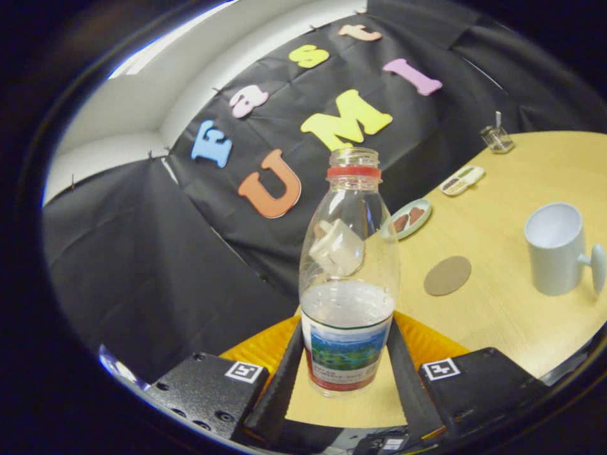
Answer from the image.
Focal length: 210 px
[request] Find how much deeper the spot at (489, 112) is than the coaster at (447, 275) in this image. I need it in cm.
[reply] About 20.2 cm
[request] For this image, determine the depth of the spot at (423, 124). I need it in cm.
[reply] About 65.1 cm
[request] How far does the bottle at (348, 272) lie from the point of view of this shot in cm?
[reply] About 9.5 cm
